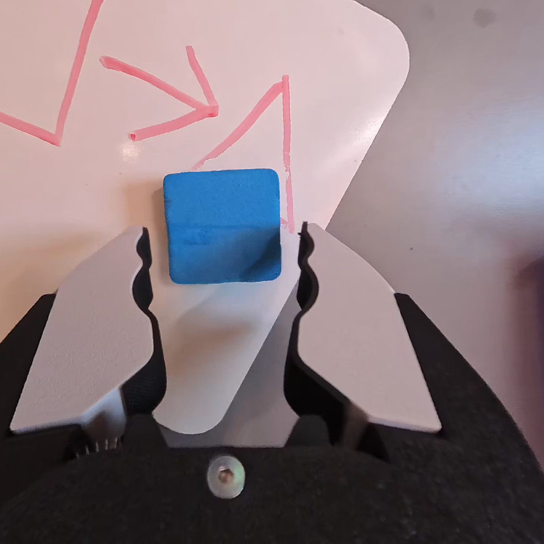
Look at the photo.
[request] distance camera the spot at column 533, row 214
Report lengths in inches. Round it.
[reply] The depth is 7 in.
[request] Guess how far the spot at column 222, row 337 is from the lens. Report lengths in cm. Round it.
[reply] 17 cm, roughly.
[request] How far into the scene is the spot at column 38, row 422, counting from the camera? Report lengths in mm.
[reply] 57 mm.
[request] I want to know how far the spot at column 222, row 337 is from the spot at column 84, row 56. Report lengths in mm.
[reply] roughly 154 mm
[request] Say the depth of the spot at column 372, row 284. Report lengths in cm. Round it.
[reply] 10 cm, roughly.
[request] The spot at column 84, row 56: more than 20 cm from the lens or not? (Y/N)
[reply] N.
